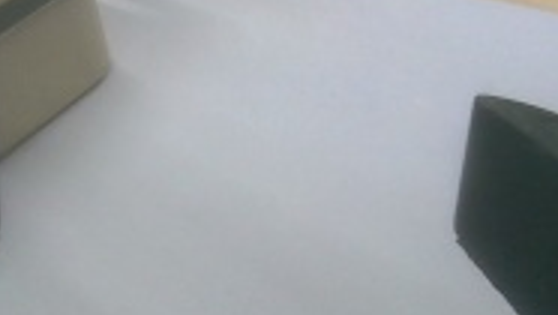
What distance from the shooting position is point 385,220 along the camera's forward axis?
11.92 inches

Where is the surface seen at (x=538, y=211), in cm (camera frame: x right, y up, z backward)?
(3.3, -0.7, -9.3)

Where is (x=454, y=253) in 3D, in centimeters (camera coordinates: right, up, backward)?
(7.0, -3.8, -28.8)

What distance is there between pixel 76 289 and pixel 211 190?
0.261 feet

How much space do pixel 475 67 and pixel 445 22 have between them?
0.147ft

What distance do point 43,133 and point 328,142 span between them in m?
0.163

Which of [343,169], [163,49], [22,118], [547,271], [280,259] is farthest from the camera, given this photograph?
[163,49]

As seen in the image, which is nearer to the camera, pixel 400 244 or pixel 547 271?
pixel 547 271

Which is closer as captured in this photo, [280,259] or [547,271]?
[547,271]

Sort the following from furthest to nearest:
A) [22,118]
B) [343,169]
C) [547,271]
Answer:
[22,118] > [343,169] > [547,271]

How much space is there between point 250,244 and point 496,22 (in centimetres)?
20.4

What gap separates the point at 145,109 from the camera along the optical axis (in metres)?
0.372

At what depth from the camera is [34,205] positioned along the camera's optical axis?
1.072 ft

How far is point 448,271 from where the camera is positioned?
0.926 ft

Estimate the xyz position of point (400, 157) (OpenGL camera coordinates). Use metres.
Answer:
(0.056, 0.001, -0.329)

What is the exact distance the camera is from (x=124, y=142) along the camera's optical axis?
0.353m

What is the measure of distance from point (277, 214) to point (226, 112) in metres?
0.078

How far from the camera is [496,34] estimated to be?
387 millimetres

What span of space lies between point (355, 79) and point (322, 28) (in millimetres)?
54

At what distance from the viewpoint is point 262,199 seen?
31.6 cm

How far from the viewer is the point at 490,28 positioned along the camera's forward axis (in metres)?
0.391

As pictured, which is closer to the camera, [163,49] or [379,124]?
[379,124]

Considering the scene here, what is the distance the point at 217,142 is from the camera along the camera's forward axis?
346 mm
